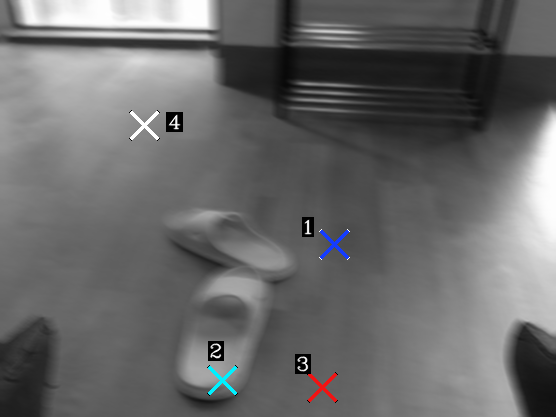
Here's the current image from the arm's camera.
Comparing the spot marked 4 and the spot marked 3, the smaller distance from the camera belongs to the spot marked 3.
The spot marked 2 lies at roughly 67.9 cm from the camera.
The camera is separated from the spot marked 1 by 97.0 cm.
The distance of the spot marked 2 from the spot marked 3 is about 13.2 cm.
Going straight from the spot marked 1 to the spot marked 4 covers 63.9 cm.
